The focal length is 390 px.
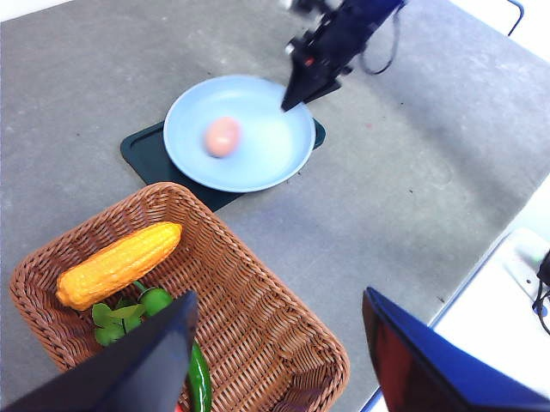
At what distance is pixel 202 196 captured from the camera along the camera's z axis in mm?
523

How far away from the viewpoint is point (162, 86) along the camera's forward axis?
0.63 metres

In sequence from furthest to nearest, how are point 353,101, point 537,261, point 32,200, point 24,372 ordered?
point 353,101, point 537,261, point 32,200, point 24,372

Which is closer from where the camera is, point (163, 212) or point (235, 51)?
point (163, 212)

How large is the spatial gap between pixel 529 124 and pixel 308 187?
46.2cm

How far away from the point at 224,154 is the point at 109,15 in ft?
1.26

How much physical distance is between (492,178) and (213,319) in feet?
1.59

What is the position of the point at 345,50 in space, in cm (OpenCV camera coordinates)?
(7.7, -20.0, 50.3)

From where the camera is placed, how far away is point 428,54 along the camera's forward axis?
0.79 m

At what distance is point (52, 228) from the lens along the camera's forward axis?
46.9 centimetres

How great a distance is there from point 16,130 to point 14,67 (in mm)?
139

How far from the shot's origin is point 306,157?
557 mm

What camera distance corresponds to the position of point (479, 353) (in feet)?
1.51

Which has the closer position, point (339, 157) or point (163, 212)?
point (163, 212)

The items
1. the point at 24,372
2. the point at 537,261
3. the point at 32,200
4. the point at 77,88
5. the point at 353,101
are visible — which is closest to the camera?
the point at 24,372

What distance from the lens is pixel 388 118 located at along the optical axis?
668 millimetres

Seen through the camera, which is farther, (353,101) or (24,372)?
(353,101)

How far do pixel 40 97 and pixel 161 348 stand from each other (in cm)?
62.0

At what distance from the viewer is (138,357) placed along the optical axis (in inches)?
3.30

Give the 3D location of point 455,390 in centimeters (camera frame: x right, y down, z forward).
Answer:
(3.1, 3.4, 7.2)

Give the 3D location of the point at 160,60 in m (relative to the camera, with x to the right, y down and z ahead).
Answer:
(-0.212, -0.245, 0.662)

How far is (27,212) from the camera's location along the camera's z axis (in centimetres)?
47.6

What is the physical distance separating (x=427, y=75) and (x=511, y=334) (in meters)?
0.49
